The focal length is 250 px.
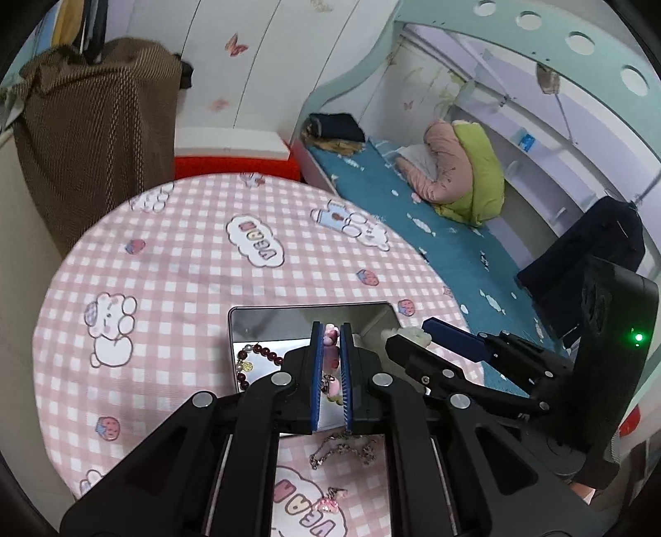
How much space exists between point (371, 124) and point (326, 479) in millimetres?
1817

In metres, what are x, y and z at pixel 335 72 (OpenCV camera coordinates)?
(0.026, -1.119, 1.162)

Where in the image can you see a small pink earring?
(328, 501)

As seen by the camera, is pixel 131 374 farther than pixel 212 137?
No

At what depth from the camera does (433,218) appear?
4.120 ft

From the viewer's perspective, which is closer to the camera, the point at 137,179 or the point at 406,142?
the point at 137,179

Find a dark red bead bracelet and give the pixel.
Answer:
[265,353]

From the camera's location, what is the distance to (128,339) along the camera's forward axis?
0.560 ft

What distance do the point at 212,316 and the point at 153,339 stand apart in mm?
65

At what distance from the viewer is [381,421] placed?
0.211ft

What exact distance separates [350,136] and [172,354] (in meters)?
1.39

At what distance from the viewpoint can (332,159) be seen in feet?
4.07

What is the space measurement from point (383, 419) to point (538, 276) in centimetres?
156.1

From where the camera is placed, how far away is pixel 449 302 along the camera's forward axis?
375 mm

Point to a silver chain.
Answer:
(342, 447)

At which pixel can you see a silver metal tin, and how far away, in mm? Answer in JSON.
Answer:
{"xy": [272, 318], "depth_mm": 192}

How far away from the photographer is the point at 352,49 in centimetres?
106.5

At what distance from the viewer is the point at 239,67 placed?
0.95 m

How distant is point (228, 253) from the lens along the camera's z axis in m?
0.28

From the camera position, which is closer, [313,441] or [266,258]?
[313,441]

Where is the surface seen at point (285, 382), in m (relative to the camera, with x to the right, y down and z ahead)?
(-0.015, 0.038, 0.075)
